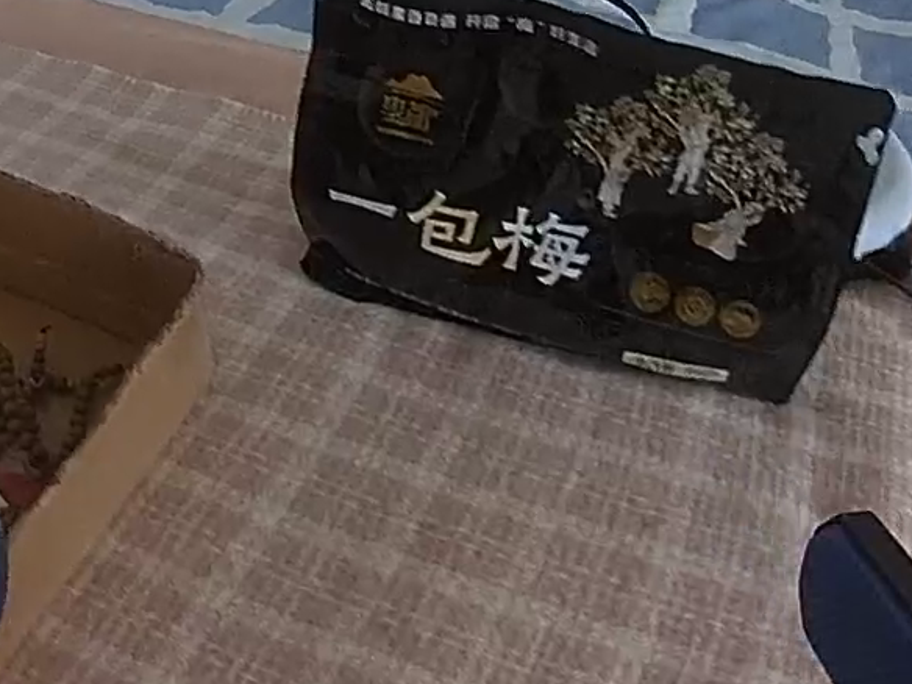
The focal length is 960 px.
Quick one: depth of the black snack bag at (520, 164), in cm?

39 cm

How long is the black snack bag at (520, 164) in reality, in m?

0.23 m

